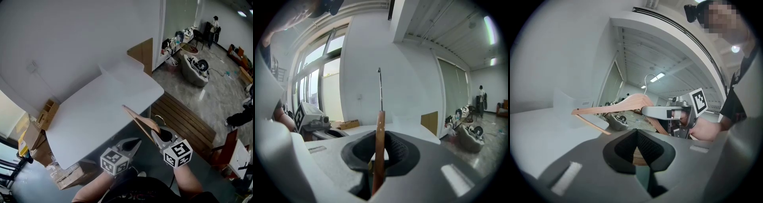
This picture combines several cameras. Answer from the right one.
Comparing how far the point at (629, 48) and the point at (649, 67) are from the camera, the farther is the point at (649, 67).
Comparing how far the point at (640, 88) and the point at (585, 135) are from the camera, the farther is the point at (640, 88).
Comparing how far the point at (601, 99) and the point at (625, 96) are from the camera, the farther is the point at (625, 96).
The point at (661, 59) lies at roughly 5.6 ft from the camera.
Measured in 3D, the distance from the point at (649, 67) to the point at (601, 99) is 8.3 ft.
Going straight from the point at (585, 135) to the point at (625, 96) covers 14.9 ft.
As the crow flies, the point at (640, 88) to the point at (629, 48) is 10.8 ft.
